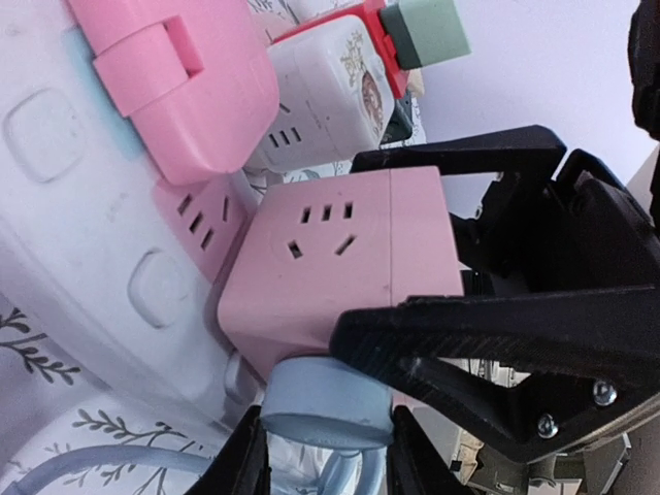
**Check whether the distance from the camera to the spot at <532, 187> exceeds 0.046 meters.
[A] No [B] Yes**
B

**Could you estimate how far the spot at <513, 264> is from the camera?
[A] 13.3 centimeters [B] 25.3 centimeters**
A

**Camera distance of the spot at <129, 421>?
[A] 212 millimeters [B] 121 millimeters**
B

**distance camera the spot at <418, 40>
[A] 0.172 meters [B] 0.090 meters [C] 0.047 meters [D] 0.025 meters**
A

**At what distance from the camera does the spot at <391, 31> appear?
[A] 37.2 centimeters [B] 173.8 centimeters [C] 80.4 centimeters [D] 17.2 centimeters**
D

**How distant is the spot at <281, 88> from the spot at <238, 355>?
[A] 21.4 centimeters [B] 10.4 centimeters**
B

